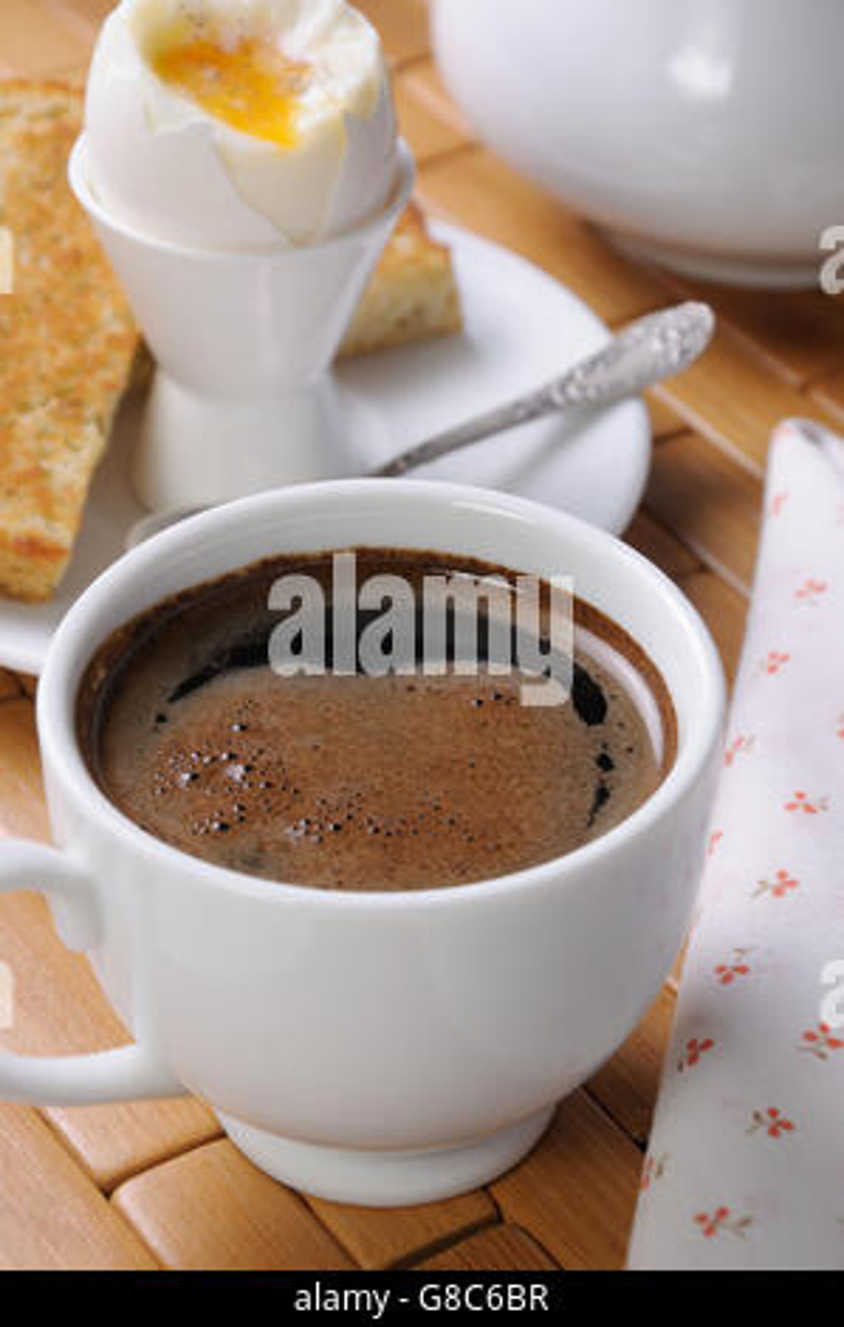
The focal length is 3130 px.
Looking at this picture, how long is the cup rim near [354, 899]?
Answer:
About 8.3 cm, I think.
